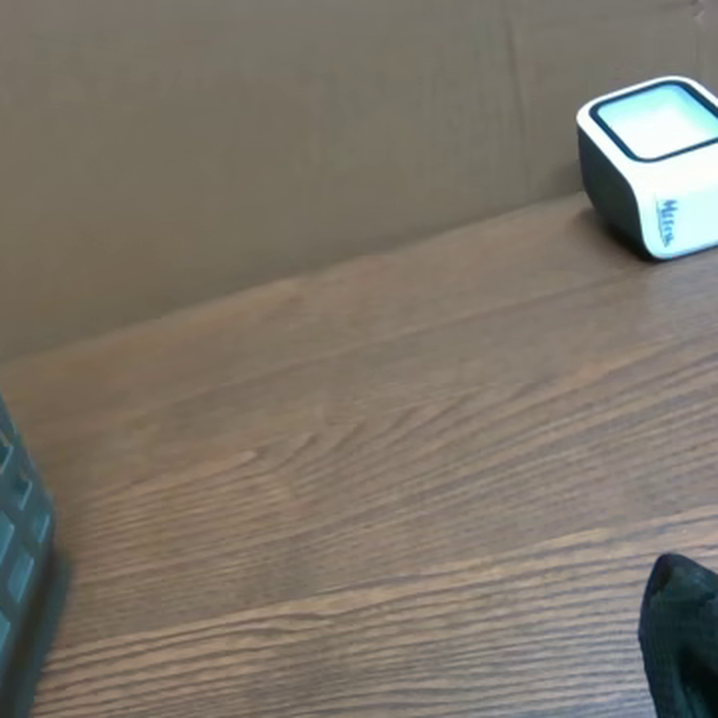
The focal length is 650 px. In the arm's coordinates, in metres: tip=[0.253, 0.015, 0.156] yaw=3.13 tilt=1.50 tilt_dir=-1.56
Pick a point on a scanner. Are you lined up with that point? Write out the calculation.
Scanner: at (675, 168)
Spot straight below the gripper: below the picture
Offset right in the picture ≈ 0.233 m
Offset up in the picture ≈ 0.365 m
Picture right, in the arm's axes = (cos(yaw), sin(yaw)) = (cos(3.13), sin(3.13)) = (-1.000, 0.012)
Picture up, in the arm's axes = (-sin(yaw), cos(yaw)) = (-0.012, -1.000)
Move = offset right × picture right + offset up × picture up = 0.233 × (-1.000, 0.012) + 0.365 × (-0.012, -1.000) = (-0.237, -0.362) m
New position = tip + move = (0.253, 0.015) + (-0.237, -0.362) = (0.016, -0.347) m
Length of the move = √((-0.237)² + (-0.362)²) = 0.433 m
Lined up (within 0.02 m)? 0.433 ≥ 0.02, so no
